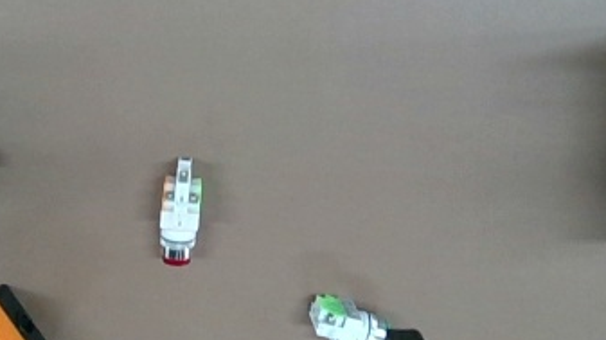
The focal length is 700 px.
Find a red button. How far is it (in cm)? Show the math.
Location: (180, 213)
Opposite edges: (175, 265), (184, 157)
Apparent span = sqrt((184 - 175)^2 + (265 - 157)^2) = 108 px
Real span ≈ 8.5 cm
Distance = focal length * real span / apparent span = 700 * 8.5 / 108 = 55.1 cm
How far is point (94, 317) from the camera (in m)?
0.589
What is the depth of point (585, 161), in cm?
58.5
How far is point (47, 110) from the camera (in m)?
0.556
